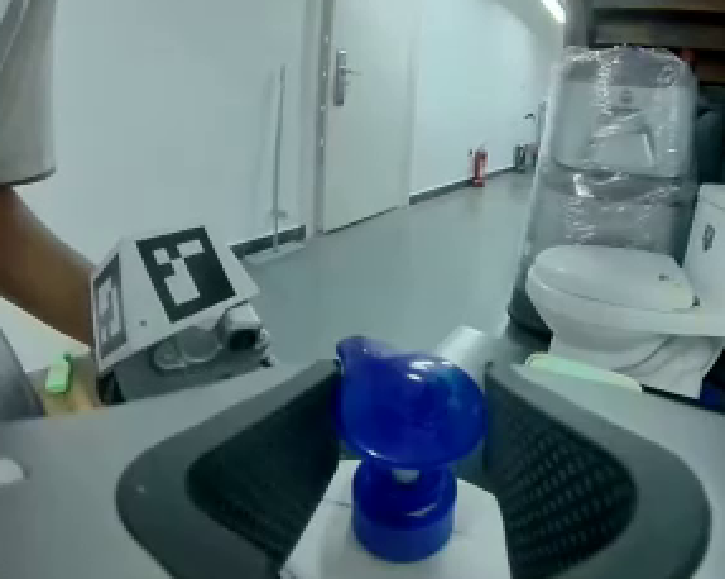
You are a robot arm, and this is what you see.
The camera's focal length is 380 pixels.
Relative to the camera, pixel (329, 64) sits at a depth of 189 cm.
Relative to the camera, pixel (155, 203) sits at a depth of 155 cm.
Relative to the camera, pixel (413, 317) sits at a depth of 158 cm.
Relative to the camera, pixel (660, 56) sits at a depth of 82 cm.
